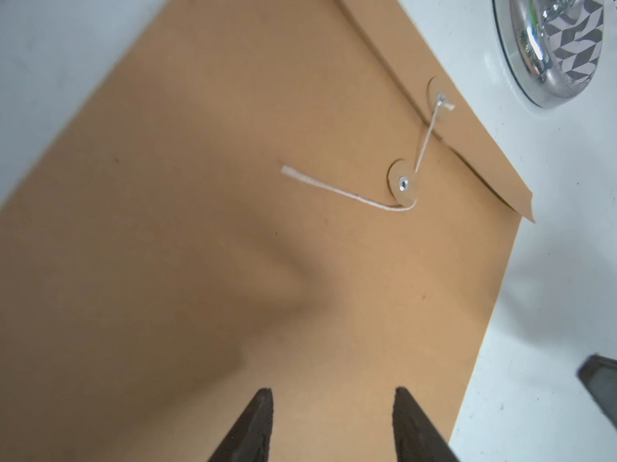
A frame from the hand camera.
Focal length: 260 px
The spot at pixel (591,280) lies at roughly 0.302 metres from the camera.
The picture puts the spot at pixel (154,24) at a depth of 0.103 metres.
The spot at pixel (154,24) and the spot at pixel (144,384) sit about 0.129 metres from each other.
From the viewpoint of this photo, the spot at pixel (546,139) is 0.254 metres away.
Out of the spot at pixel (509,124) and the spot at pixel (144,384), closest to the camera is the spot at pixel (144,384).
The estimated depth of the spot at pixel (53,442) from the camera is 0.085 metres.
The estimated depth of the spot at pixel (267,221) from the camera is 0.121 metres.
